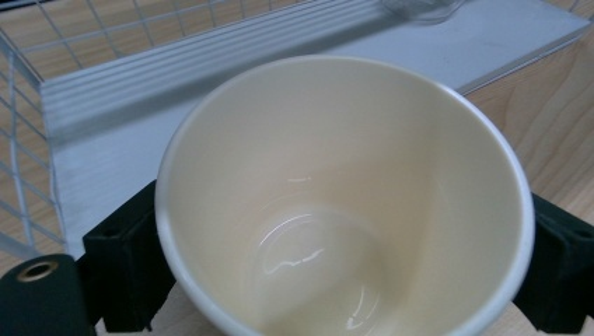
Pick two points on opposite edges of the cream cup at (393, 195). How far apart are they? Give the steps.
Actual span ≈ 8.2 cm
Edge pixels: (156, 195), (530, 195)
Span in pixels = 530 − 156 = 374 px
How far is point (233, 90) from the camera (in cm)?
8.4
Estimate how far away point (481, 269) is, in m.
0.067
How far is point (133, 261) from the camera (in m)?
0.064
